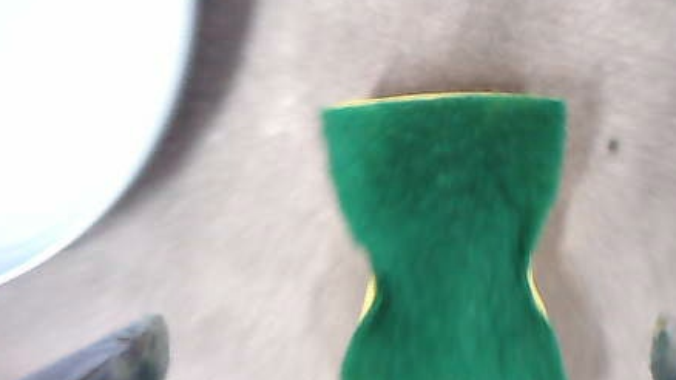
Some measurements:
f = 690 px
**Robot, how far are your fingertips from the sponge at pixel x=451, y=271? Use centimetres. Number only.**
6.4

